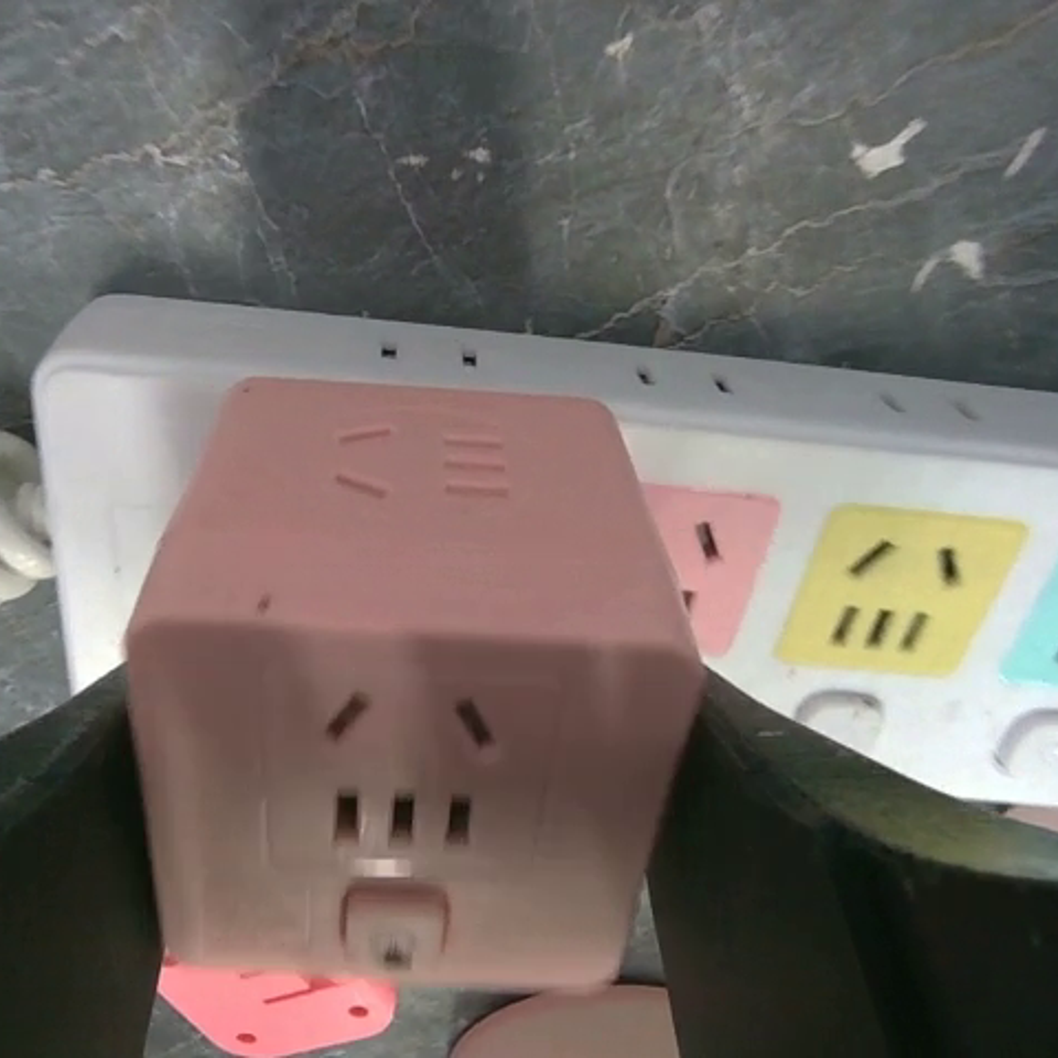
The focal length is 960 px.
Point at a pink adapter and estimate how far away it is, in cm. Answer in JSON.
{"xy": [417, 671], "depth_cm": 9.3}
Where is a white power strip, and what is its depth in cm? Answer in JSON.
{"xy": [1041, 618], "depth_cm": 16.4}
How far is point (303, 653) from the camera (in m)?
0.09
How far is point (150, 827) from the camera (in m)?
0.10
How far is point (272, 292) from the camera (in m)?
0.17
